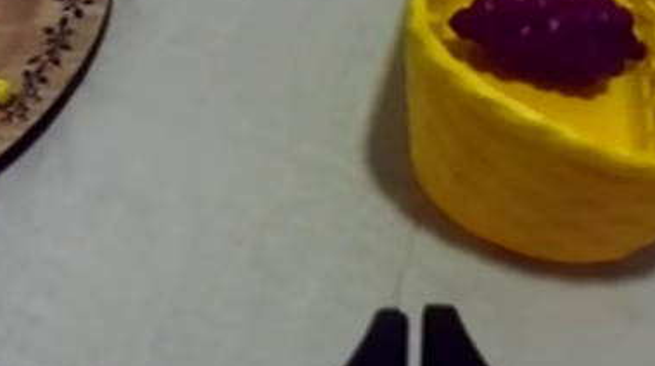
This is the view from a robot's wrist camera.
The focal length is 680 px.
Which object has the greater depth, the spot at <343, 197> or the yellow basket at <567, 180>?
The spot at <343, 197>.
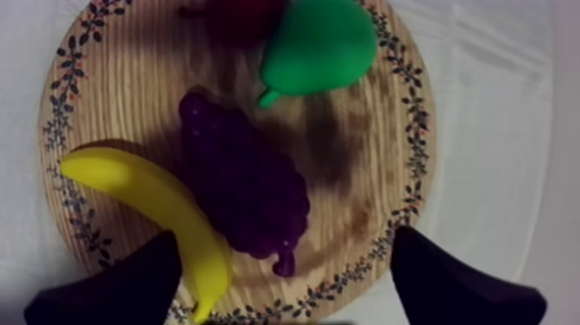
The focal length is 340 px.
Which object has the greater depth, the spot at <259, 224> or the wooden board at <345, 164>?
The wooden board at <345, 164>.
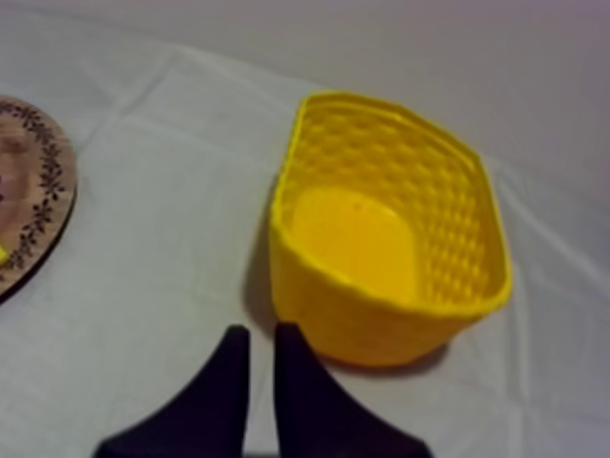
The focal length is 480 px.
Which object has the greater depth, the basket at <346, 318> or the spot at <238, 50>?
The spot at <238, 50>.
